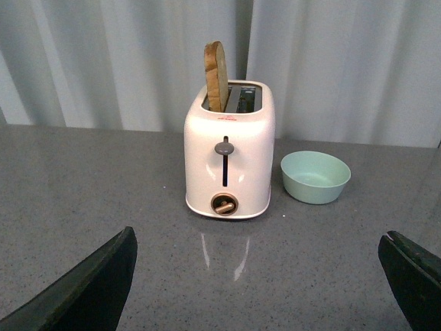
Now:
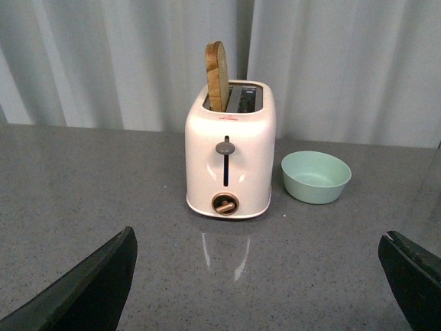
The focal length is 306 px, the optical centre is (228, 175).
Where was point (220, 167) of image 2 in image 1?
[219, 167]
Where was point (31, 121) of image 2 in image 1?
[30, 122]
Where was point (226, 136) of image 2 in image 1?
[225, 136]
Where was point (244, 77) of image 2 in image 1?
[244, 77]
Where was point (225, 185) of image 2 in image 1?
[224, 185]
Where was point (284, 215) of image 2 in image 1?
[284, 215]
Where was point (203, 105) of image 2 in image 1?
[202, 106]
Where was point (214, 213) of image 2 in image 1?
[213, 214]
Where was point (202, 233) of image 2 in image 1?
[202, 233]
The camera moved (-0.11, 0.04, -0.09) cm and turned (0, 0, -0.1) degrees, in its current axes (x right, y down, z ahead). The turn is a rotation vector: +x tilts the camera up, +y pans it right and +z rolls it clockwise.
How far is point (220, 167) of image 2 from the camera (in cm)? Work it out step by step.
Match in image 1: (219, 167)
Lens distortion: small
With the camera's turn undone = (219, 167) rotated by (0, 0, 0.1) degrees = (219, 167)
Shift in x = 219 - 220 = -1 px, too small to triangulate
Depth by eye ≈ 41.0 cm
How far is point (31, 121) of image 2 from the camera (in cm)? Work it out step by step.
Match in image 1: (30, 122)
Lens distortion: small
With the camera's turn undone = (30, 122) rotated by (0, 0, 0.1) degrees = (30, 122)
Shift in x = 30 - 31 = -1 px, too small to triangulate
Depth by eye ≈ 77.1 cm
